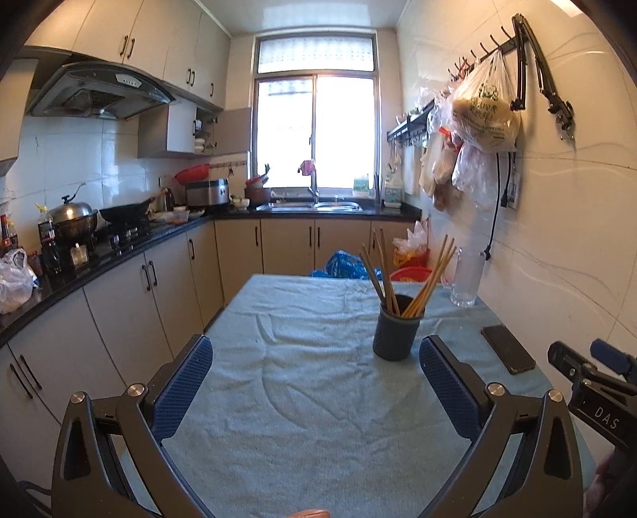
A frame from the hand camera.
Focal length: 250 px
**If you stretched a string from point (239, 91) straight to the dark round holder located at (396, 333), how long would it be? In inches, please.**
92.2 in

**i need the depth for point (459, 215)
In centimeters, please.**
98.0 cm

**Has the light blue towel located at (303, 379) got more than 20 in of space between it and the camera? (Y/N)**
N

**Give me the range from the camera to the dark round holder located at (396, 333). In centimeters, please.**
38.8 cm

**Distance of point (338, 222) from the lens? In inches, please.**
62.5 in

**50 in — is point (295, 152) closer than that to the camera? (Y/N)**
N

